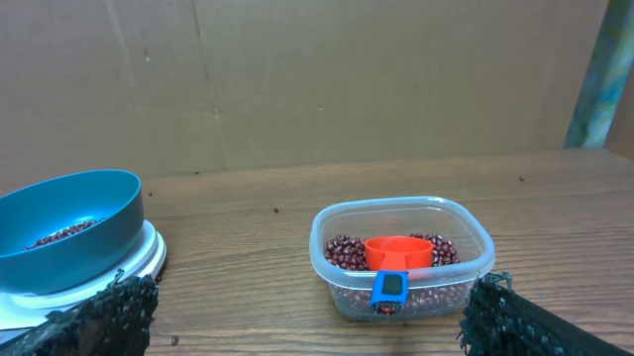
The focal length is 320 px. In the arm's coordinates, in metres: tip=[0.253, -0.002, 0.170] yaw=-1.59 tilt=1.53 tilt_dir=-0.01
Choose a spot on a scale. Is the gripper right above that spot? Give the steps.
Scale: pixel (25, 308)
Going straight down, the gripper lands: below the image
Error right in the image ~ -0.290 m
Error up in the image ~ 0.144 m
Image right, in the arm's axes = (cos(yaw), sin(yaw)) = (cos(-1.59), sin(-1.59)) = (-0.019, -1.000)
Image up, in the arm's axes = (-sin(yaw), cos(yaw)) = (1.000, -0.019)
Move = error right * image right + error up * image up = -0.290 * (-0.019, -1.000) + 0.144 * (1.000, -0.019) = (0.150, 0.287) m
Goal = tip + move = (0.253, -0.002) + (0.150, 0.287) = (0.403, 0.285) m
Length of the move = sqrt(0.150**2 + 0.287**2) = 0.324 m
Lined up (within 0.02 m)? 0.324 >= 0.02, so no
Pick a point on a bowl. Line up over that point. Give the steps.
Bowl: pixel (82, 197)
Going straight down, the gripper lands: below the image
Error right in the image ~ -0.305 m
Error up in the image ~ 0.278 m
Image right, in the arm's axes = (cos(yaw), sin(yaw)) = (cos(-1.59), sin(-1.59)) = (-0.019, -1.000)
Image up, in the arm's axes = (-sin(yaw), cos(yaw)) = (1.000, -0.019)
Move = error right * image right + error up * image up = -0.305 * (-0.019, -1.000) + 0.278 * (1.000, -0.019) = (0.284, 0.300) m
Goal = tip + move = (0.253, -0.002) + (0.284, 0.300) = (0.537, 0.298) m
Length of the move = sqrt(0.284**2 + 0.300**2) = 0.413 m
Lined up already (within 0.02 m)? 0.413 >= 0.02, so no
